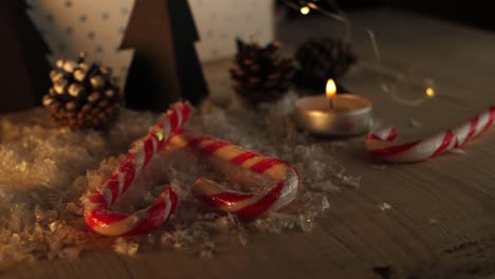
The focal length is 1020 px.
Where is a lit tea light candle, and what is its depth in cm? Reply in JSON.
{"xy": [334, 113], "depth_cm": 50.6}
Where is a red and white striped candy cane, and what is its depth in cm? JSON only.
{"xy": [126, 180], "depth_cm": 45.1}
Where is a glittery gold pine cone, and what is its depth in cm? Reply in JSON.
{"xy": [83, 95], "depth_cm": 51.7}
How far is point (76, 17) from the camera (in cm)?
59.1
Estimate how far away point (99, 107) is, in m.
0.519
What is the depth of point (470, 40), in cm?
68.0
